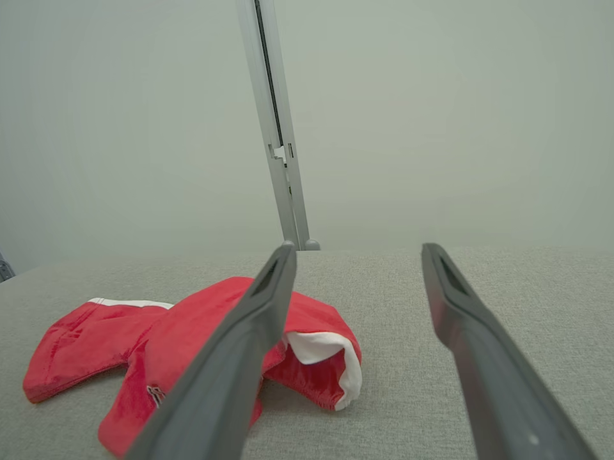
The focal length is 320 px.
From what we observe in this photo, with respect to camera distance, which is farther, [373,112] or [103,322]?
[373,112]

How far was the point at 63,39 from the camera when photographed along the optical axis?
0.807 m

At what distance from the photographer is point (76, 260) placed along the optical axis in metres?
0.657

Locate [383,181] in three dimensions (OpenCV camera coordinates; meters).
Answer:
(0.193, -0.123, 0.770)

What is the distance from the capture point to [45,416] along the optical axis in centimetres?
29.3

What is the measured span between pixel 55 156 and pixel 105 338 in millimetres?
841

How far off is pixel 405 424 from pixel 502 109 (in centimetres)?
69.5

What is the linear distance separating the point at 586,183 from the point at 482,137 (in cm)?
28.0

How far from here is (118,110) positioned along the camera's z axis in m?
0.851

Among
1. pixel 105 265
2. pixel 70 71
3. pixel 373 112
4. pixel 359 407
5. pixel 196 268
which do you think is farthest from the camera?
pixel 70 71

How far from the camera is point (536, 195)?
2.296ft

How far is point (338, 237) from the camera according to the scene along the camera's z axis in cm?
86.2

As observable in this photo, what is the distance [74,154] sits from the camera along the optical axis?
929mm

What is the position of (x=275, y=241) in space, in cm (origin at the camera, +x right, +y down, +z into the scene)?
(-8.4, 3.2, 90.3)

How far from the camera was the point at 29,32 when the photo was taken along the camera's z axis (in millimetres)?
819

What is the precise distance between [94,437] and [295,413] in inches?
6.43

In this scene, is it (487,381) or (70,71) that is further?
(70,71)

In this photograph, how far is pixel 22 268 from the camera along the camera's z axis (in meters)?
1.142

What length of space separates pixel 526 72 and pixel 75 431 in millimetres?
897

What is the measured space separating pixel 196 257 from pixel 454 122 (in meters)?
0.612

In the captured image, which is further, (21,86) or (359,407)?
(21,86)

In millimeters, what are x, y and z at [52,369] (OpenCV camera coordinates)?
(-236, 130, 313)

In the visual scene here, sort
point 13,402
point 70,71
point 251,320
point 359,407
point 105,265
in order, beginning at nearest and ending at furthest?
point 251,320
point 359,407
point 13,402
point 105,265
point 70,71
